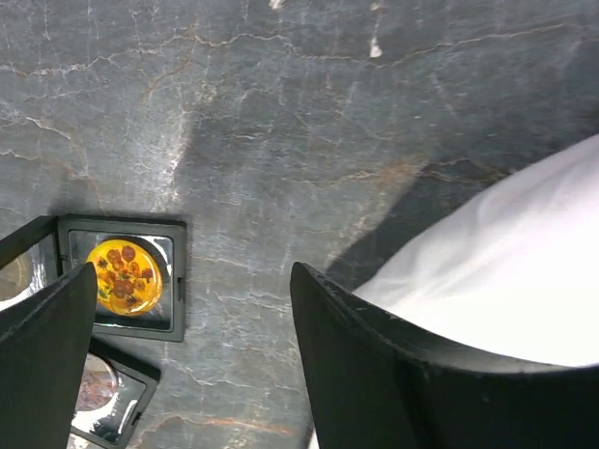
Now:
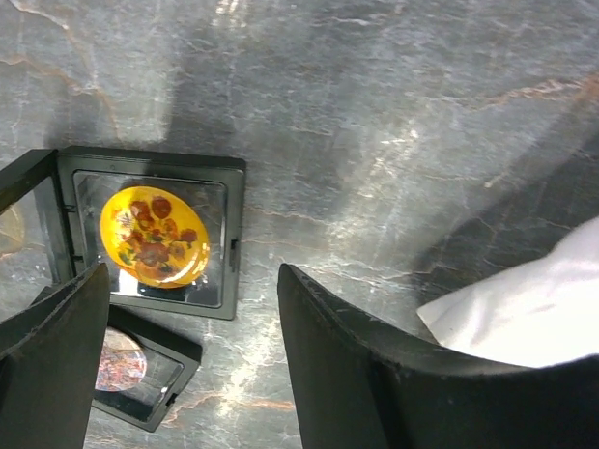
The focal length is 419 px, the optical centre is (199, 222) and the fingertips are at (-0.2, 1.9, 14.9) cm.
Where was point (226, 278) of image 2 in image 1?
[176, 308]
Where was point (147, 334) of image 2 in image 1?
[117, 358]
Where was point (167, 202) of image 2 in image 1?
[132, 250]
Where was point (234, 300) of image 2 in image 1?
[183, 327]
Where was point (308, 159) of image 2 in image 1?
[227, 221]
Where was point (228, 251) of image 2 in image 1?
[176, 286]
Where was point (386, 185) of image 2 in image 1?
[279, 238]
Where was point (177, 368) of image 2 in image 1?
[141, 388]
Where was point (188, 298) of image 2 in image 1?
[148, 325]
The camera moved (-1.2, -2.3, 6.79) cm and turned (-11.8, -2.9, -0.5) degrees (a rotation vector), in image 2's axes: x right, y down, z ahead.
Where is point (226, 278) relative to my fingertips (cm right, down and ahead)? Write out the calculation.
Same point in image 1: (176, 308)
Lens distortion: small
Without the rotation = (176, 308) rotated by (11.8, 2.9, 0.5) degrees = (197, 220)
Disparity in y = 220 - 278 = -58 px
Pixels from centre = 220 - 222 = -2 px
Depth = (focal length * move down - pixels from centre * move ahead) / disparity = (419 * (-2.3) - (-2) * 6.79) / (-58) = (-963.7 - (-13.58)) / (-58) = -950.12 / (-58) = 16.4 cm
Right of the camera = (x - centre x) * depth / focal length = (226 - 199) * 16.4 / 419 = 1.1 cm
Down from the camera = (y - centre y) * depth / focal length = (278 - 222) * 16.4 / 419 = 2.2 cm
Offset = (right, down, depth) - fingertips = (1.1, 2.2, 16.4) - (-0.2, 1.9, 14.9) = (1.3, 0.3, 1.5) cm
Between the fingers? maybe
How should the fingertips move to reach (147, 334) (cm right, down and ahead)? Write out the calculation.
Same point in image 1: (117, 358)
Lens distortion: small
Without the rotation = (117, 358) rotated by (11.8, 2.9, 0.5) degrees = (141, 266)
Disparity in y = 266 - 334 = -68 px
Pixels from centre = 266 - 222 = 44 px
Depth = (focal length * move down - pixels from centre * move ahead) / disparity = (419 * (-2.3) - 44 * 6.79) / (-68) = (-963.7 - 298.76) / (-68) = -1262.46 / (-68) = 18.6 cm
Right of the camera = (x - centre x) * depth / focal length = (147 - 199) * 18.6 / 419 = -2.3 cm
Down from the camera = (y - centre y) * depth / focal length = (334 - 222) * 18.6 / 419 = 5.0 cm
Offset = (right, down, depth) - fingertips = (-2.3, 5.0, 18.6) - (-0.2, 1.9, 14.9) = (-2.1, 3.1, 3.7) cm
Between the fingers? no
